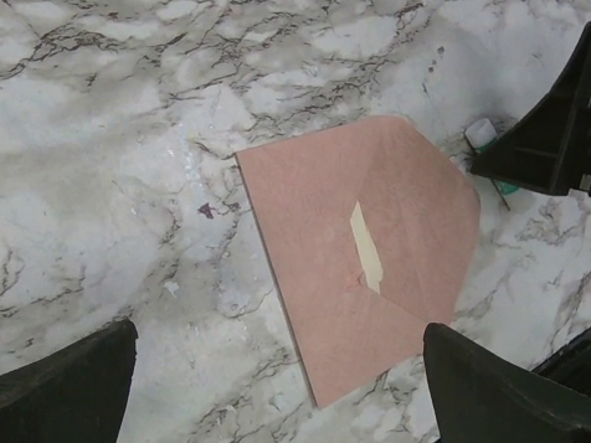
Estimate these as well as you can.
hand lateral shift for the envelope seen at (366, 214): Right 51 mm
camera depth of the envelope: 324 mm
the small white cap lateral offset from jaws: Right 148 mm
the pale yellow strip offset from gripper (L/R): Right 51 mm
